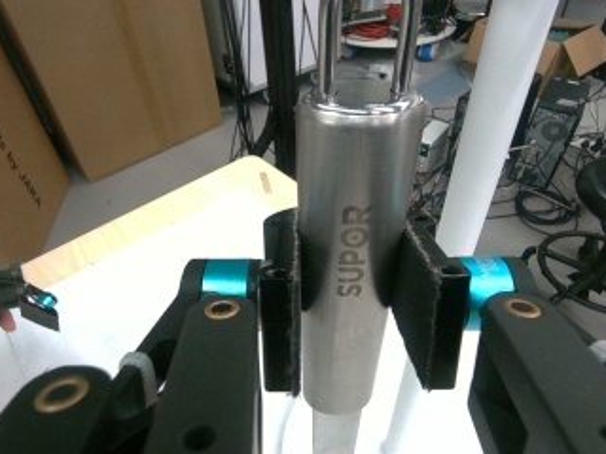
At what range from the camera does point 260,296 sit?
0.078 m

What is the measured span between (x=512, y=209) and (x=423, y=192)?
1.164 feet

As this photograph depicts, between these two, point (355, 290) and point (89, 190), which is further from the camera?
point (89, 190)

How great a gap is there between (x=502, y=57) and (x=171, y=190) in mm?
1746

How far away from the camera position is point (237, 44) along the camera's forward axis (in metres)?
1.274

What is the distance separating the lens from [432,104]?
2.315 metres

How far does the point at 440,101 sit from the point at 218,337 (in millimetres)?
2531

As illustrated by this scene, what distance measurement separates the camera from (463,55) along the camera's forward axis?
281.3cm

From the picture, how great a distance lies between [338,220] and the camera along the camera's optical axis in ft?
0.278

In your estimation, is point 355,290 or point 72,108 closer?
point 355,290

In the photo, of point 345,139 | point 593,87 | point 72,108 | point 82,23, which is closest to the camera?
point 345,139

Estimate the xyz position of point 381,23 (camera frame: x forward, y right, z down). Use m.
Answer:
(2.730, 0.523, -1.358)

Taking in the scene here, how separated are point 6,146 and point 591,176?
176.6 cm

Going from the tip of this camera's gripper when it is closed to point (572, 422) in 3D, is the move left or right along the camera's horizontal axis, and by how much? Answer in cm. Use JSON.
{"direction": "right", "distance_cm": 2.2}

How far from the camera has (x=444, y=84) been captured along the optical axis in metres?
2.506

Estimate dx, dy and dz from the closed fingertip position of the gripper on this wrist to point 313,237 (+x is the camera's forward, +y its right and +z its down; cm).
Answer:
(-2.2, -0.7, -0.4)

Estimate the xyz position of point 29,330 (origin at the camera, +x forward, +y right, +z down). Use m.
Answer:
(0.513, -0.344, 0.130)

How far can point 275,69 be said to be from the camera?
4.641 ft

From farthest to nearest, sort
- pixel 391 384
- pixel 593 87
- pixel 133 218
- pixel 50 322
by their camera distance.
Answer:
pixel 593 87 → pixel 133 218 → pixel 391 384 → pixel 50 322

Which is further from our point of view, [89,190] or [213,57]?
[213,57]

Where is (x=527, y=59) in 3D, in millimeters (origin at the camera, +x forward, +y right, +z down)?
(130, 71, -53)

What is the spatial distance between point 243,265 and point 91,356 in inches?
18.95

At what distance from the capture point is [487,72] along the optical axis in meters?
0.136

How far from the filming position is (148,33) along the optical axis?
1681 millimetres

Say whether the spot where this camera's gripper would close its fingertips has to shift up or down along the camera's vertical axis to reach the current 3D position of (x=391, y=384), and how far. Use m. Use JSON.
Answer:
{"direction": "down", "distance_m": 0.159}

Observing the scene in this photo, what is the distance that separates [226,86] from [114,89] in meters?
0.722

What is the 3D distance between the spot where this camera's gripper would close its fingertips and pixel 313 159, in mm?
37
